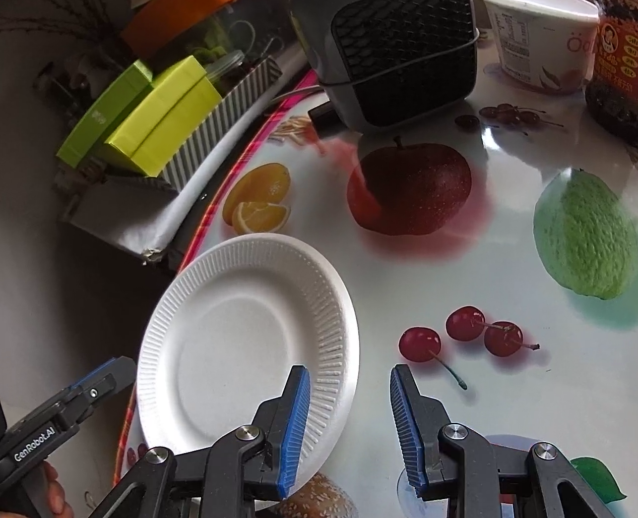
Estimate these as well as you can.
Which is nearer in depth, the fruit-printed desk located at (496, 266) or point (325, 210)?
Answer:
fruit-printed desk located at (496, 266)
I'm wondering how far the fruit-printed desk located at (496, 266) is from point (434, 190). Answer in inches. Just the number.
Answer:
2.5
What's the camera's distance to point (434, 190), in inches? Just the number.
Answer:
6.9
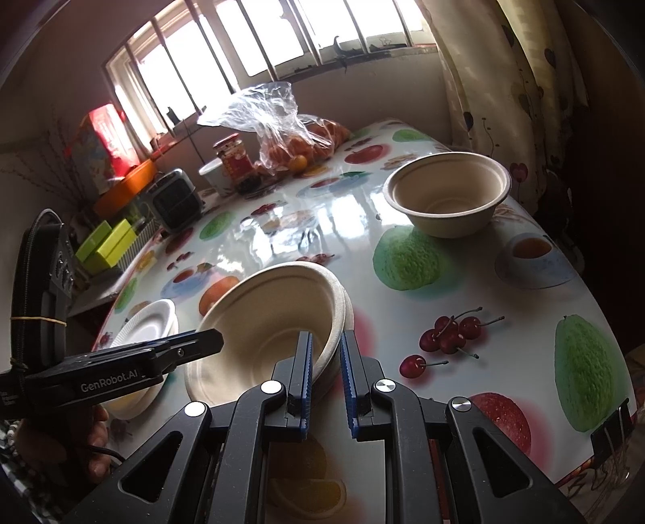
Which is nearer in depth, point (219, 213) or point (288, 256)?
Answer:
point (288, 256)
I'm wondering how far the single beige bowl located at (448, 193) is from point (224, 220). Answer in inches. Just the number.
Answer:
15.4
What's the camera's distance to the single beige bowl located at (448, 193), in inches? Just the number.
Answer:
9.8
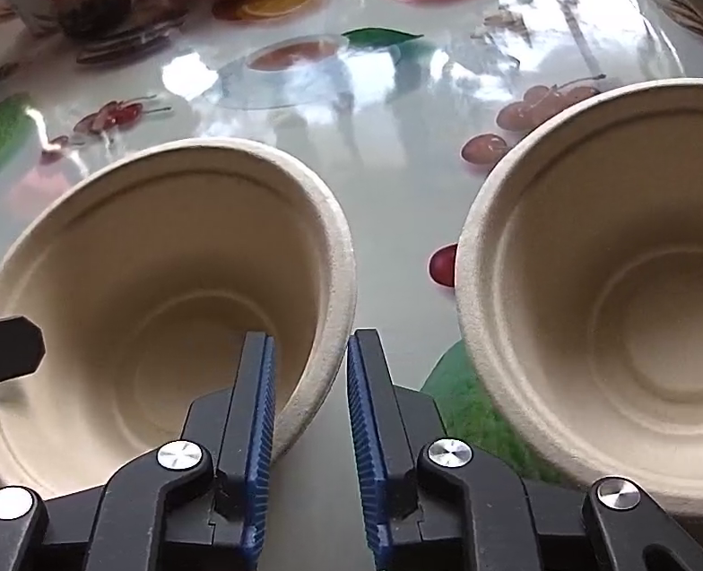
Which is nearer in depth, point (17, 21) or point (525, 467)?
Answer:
point (525, 467)
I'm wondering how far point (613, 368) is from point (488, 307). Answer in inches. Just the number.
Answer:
2.3
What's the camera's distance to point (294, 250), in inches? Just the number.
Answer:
6.3
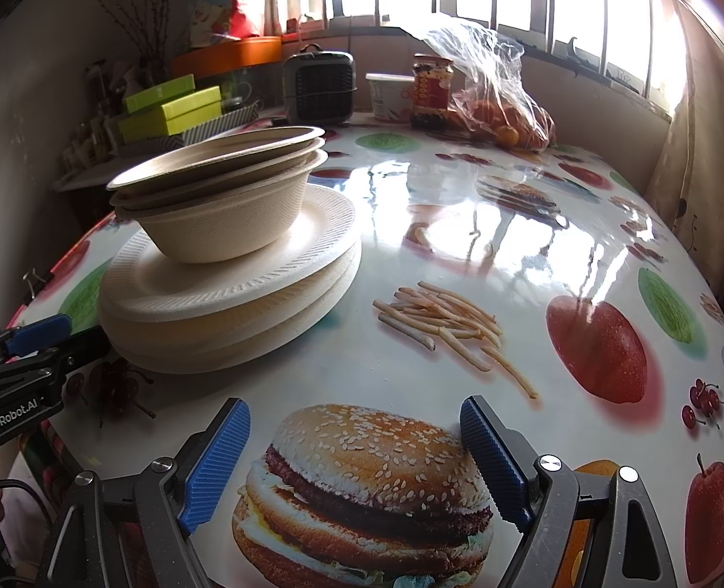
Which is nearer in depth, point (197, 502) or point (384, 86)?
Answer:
point (197, 502)
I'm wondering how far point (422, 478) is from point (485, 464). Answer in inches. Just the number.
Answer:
1.0
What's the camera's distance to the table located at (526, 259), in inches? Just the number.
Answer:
7.6
